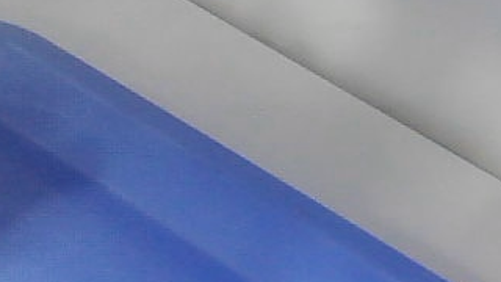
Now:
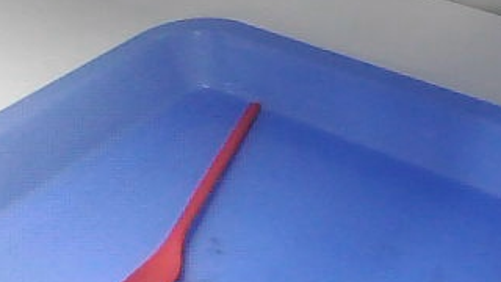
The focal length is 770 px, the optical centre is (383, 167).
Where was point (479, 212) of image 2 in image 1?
out of view
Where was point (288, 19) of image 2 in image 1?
[108, 44]
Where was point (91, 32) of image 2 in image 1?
out of view
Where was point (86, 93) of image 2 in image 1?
out of view
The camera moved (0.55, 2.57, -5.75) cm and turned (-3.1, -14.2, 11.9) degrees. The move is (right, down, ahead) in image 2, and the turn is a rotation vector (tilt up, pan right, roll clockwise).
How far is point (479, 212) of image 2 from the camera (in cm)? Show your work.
In image 1: out of view, so can't triangulate
Depth by eye ≈ 32.8 cm
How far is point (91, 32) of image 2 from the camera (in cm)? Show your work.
In image 1: out of view, so can't triangulate
Depth by eye ≈ 46.4 cm
